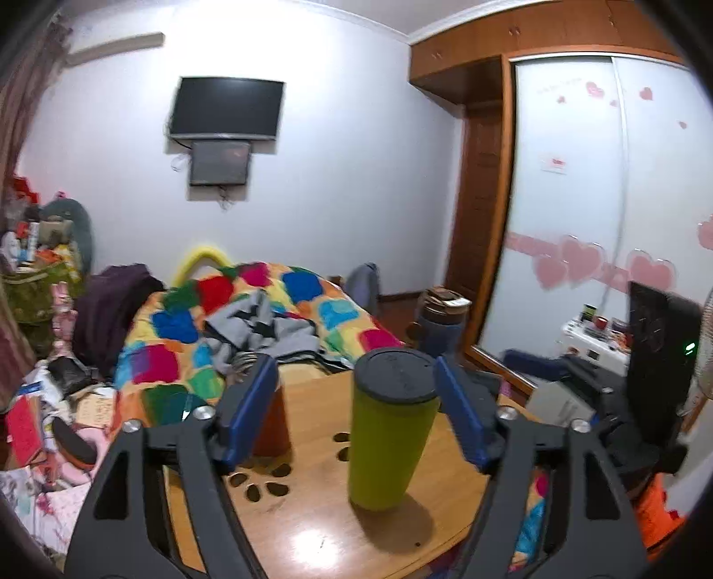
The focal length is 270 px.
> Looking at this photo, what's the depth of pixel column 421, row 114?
2.046 m
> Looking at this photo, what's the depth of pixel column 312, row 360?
0.625 m
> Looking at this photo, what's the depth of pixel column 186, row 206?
1.472 m
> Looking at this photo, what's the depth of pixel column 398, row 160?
2.100 m
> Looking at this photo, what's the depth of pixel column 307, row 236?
1.970 m
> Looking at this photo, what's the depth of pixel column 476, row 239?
2.303 m
